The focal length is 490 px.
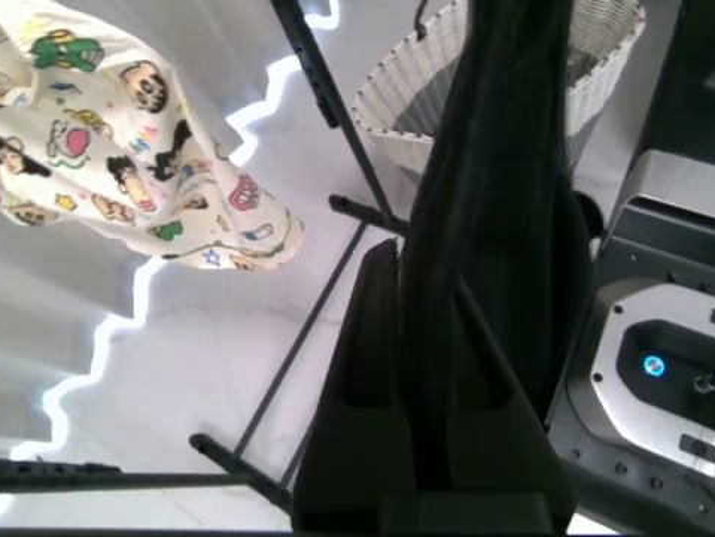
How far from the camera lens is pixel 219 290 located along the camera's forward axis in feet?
4.461

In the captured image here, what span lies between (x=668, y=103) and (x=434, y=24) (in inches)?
22.73

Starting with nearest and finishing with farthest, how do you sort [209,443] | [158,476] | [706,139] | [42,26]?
[42,26] → [706,139] → [158,476] → [209,443]

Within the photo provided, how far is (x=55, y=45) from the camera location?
351 mm

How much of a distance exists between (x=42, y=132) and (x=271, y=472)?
3.001ft

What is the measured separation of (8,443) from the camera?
1279 mm

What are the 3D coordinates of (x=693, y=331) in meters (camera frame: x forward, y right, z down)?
(0.396, 0.278, 0.053)

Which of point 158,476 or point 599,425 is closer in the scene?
point 599,425

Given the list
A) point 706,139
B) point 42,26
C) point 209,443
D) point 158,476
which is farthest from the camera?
point 209,443

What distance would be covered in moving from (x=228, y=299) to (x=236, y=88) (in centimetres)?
66.1

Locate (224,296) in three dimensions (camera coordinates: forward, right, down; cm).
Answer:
(135.1, -36.9, 7.7)

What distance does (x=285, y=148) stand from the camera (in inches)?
59.10

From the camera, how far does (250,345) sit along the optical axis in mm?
1281

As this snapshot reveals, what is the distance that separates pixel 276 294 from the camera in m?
1.326

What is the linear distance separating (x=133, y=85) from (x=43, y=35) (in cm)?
6.8

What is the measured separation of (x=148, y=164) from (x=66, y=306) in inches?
40.80

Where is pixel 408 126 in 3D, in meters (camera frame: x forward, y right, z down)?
(1.103, 0.117, -0.322)

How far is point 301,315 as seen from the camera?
1.289 meters

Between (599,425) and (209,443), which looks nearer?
(599,425)

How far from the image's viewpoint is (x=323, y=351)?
1.229 meters

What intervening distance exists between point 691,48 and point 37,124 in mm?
659

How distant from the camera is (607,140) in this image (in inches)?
49.18
